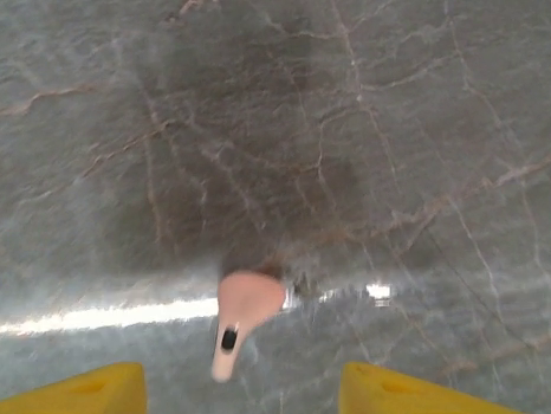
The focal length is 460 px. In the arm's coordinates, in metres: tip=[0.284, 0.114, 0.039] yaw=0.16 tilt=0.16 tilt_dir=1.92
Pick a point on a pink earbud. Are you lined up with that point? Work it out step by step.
Pink earbud: pixel (242, 314)
Where the gripper would land: (244, 338)
Gap right in the picture ≈ 0.000 m
Gap up in the picture ≈ 0.004 m
Picture right, in the arm's axes = (cos(yaw), sin(yaw)) = (cos(0.16), sin(0.16)) = (0.987, 0.159)
Picture up, in the arm's axes = (-sin(yaw), cos(yaw)) = (-0.159, 0.987)
Move = gap right * picture right + gap up * picture up = 0.000 * (0.987, 0.159) + 0.004 * (-0.159, 0.987) = (-0.001, 0.004) m
New position = tip + move = (0.284, 0.114) + (-0.001, 0.004) = (0.283, 0.118) m
Length of the move = sqrt((-0.001)^2 + 0.004^2) = 0.004 m
Lined up (within 0.02 m)? 0.004 < 0.02, so yes
